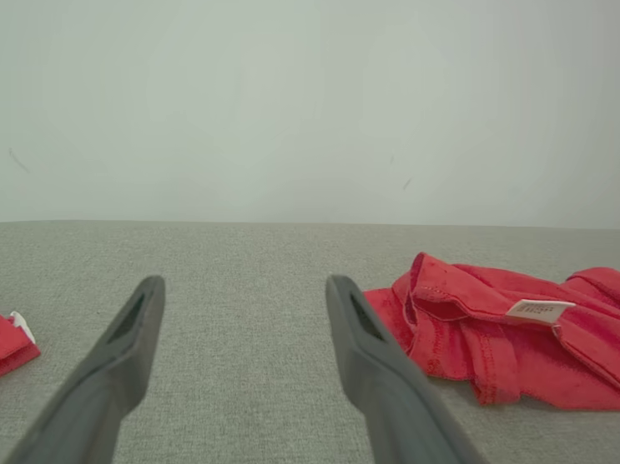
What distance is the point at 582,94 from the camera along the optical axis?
64.4cm

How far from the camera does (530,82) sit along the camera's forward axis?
621mm

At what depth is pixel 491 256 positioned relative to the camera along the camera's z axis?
426mm

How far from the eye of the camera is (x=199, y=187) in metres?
0.580

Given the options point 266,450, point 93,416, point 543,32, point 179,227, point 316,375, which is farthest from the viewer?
point 543,32

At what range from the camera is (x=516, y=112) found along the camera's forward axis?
2.084 ft

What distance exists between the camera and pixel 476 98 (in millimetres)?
615

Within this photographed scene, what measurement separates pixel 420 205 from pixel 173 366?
0.514 m

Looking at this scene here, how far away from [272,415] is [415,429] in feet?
0.539

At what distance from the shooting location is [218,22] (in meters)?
0.503

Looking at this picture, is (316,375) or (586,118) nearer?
(316,375)

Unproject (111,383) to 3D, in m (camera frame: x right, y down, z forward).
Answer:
(-0.037, 0.028, 0.070)

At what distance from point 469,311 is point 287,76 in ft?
1.327

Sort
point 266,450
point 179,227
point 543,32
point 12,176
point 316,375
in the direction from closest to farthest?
point 266,450, point 316,375, point 179,227, point 12,176, point 543,32

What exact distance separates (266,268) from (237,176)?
27.4 cm

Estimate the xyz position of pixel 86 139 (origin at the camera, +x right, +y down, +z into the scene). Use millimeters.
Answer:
(-304, -128, 518)

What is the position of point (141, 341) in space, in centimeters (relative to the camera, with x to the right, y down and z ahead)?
(-3.5, 2.3, 7.9)

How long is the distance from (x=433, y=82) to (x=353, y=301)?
1.846ft

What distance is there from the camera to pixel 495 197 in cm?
68.6

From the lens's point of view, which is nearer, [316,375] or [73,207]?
[316,375]

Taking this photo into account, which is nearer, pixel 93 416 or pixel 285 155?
pixel 93 416

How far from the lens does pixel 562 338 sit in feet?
0.829

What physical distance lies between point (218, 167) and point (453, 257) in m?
0.332
